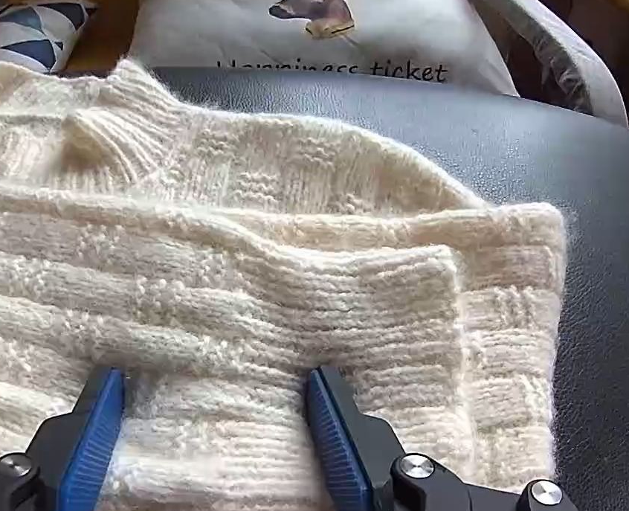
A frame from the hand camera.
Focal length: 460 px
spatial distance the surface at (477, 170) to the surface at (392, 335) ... 12.7 cm.
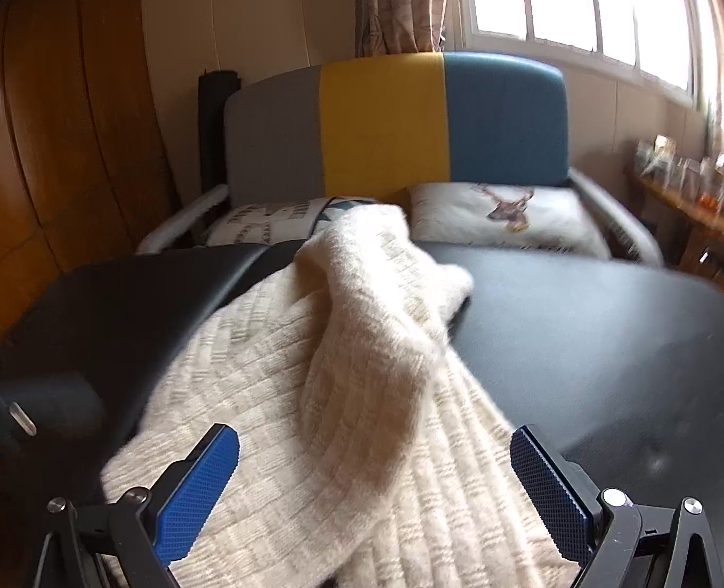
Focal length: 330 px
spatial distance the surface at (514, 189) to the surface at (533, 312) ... 54.6 cm.
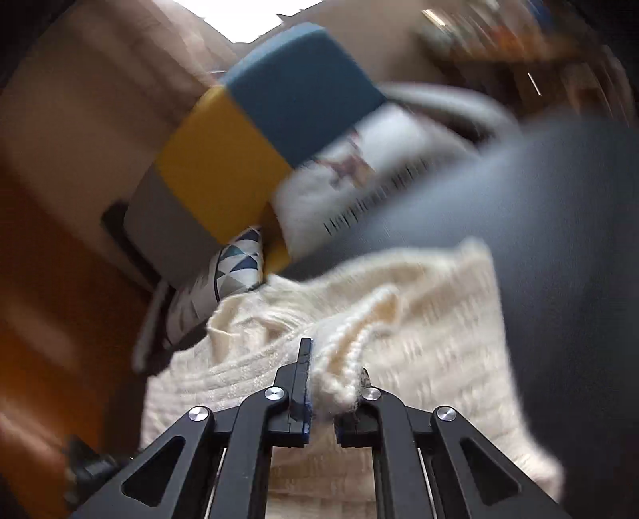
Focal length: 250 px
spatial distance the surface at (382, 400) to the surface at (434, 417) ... 2.0 cm.
